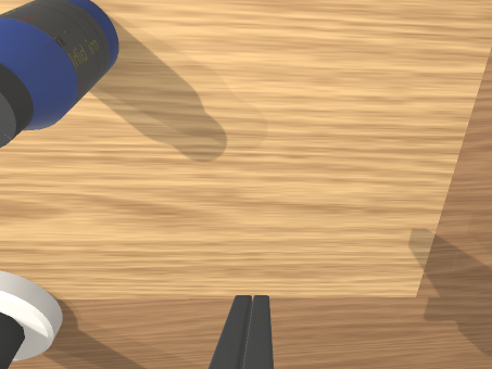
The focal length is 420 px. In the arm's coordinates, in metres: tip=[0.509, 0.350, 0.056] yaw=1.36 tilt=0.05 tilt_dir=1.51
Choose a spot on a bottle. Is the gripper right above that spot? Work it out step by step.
Bottle: at (50, 60)
Where the gripper would land: (266, 102)
Error right in the image ≈ -0.078 m
Error up in the image ≈ 0.046 m
Image right, in the arm's axes = (cos(yaw), sin(yaw)) = (cos(1.36), sin(1.36)) = (0.209, 0.978)
Image up, in the arm's axes = (-sin(yaw), cos(yaw)) = (-0.978, 0.209)
Move = error right × image right + error up × image up = -0.078 × (0.209, 0.978) + 0.046 × (-0.978, 0.209) = (-0.061, -0.067) m
Goal = tip + move = (0.509, 0.350) + (-0.061, -0.067) = (0.448, 0.283) m
Distance to move = √((-0.061)² + (-0.067)²) = 0.091 m
Lined up (within 0.02 m)? 0.091 ≥ 0.02, so no
